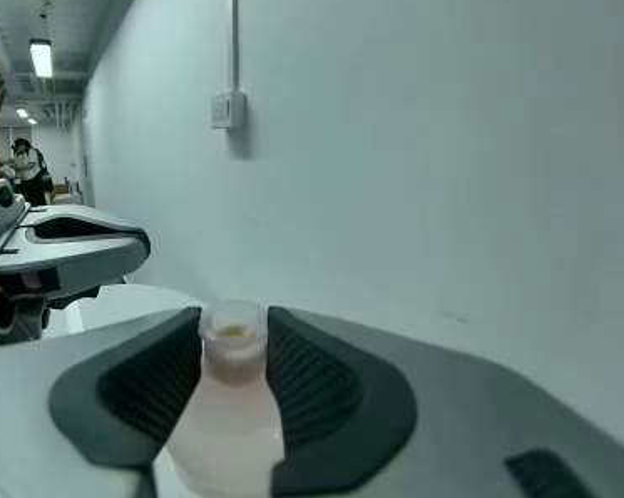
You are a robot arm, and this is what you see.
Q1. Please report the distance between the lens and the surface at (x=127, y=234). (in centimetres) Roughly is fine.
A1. 15

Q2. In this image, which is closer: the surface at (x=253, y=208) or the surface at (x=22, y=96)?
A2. surface at (x=253, y=208)

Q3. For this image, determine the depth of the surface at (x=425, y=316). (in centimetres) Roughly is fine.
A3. 42

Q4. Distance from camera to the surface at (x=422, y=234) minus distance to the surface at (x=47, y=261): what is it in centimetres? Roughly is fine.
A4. 29

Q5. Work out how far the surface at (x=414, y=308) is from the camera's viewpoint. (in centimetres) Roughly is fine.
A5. 43

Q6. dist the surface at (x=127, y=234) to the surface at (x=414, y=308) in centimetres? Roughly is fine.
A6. 42

